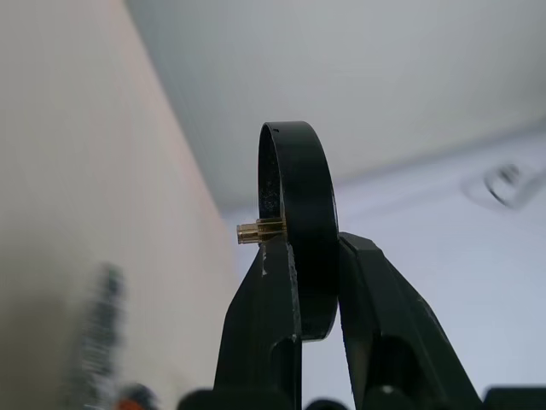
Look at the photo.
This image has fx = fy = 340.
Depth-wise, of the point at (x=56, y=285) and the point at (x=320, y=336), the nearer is the point at (x=320, y=336).
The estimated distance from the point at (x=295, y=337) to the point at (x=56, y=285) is 23 cm.
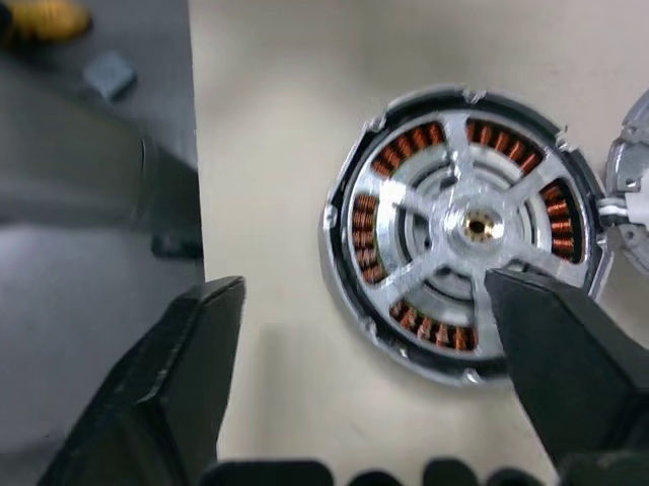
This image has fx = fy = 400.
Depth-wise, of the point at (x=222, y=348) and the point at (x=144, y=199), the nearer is the point at (x=222, y=348).
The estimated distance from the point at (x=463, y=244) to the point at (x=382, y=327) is 4 cm.
